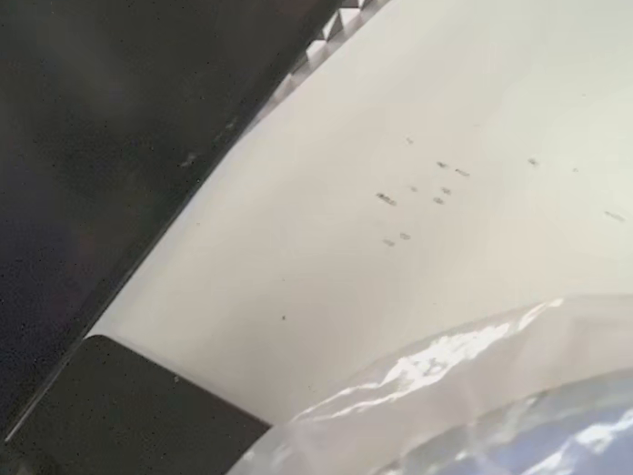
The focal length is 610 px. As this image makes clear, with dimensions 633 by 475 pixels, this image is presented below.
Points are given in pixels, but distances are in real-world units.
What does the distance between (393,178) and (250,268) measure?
0.131 metres

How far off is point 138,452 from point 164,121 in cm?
24.9

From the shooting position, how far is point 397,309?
0.432m

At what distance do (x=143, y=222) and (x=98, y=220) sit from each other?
1.8cm

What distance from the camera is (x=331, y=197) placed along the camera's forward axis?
50.1cm

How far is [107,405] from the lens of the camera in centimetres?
41.5

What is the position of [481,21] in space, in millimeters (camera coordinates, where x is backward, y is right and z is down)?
(-589, 142, -170)

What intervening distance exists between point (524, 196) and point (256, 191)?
207 mm

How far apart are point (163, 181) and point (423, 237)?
0.267 m

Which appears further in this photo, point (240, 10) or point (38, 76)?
point (240, 10)

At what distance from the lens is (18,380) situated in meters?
0.210

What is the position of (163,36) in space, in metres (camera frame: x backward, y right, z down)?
(-0.220, -0.054, -0.063)

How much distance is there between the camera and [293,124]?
0.558m

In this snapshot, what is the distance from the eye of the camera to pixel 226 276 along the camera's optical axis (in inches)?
18.72

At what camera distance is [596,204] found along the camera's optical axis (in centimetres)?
45.6

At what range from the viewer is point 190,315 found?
0.459 m

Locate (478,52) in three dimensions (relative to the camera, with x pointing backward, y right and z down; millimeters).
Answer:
(-565, 135, -141)

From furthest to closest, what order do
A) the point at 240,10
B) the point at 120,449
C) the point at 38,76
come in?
the point at 120,449
the point at 240,10
the point at 38,76

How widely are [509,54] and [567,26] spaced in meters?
0.052

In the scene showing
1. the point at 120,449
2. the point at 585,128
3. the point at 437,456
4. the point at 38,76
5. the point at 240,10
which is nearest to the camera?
the point at 437,456

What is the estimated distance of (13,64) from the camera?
0.188 metres

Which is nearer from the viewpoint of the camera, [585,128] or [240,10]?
[240,10]

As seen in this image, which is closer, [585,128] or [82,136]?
[82,136]
